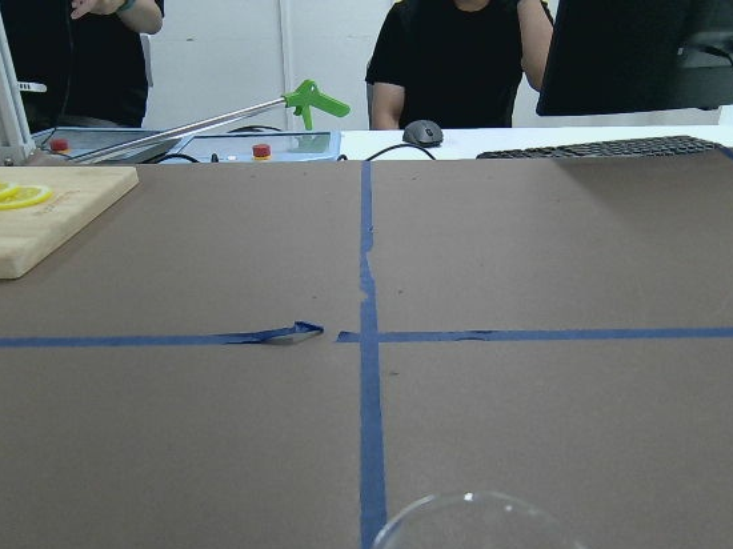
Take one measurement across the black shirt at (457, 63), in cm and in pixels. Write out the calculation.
Actual size ≈ 40.3 cm
Endpoints: (369, 63), (520, 63)
Size in the image = 520 − 369 = 151 px
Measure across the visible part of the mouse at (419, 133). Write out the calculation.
Actual size ≈ 7.9 cm
Endpoints: (403, 133), (441, 133)
Size in the image = 441 − 403 = 38 px
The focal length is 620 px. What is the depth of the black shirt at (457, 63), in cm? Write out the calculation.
Depth = focal length × actual size ÷ size in the image = 620 × 40.3 ÷ 151 = 165.5 cm
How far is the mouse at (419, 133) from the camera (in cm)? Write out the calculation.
Depth = focal length × actual size ÷ size in the image = 620 × 7.9 ÷ 38 = 128.9 cm
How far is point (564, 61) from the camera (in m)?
0.70
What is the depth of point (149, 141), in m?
1.05
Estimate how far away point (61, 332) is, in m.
0.35
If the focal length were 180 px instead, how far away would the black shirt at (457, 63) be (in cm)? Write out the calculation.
Depth = focal length × actual size ÷ size in the image = 180 × 40.3 ÷ 151 = 48.0 cm
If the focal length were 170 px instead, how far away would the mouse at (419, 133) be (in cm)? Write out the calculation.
Depth = focal length × actual size ÷ size in the image = 170 × 7.9 ÷ 38 = 35.3 cm
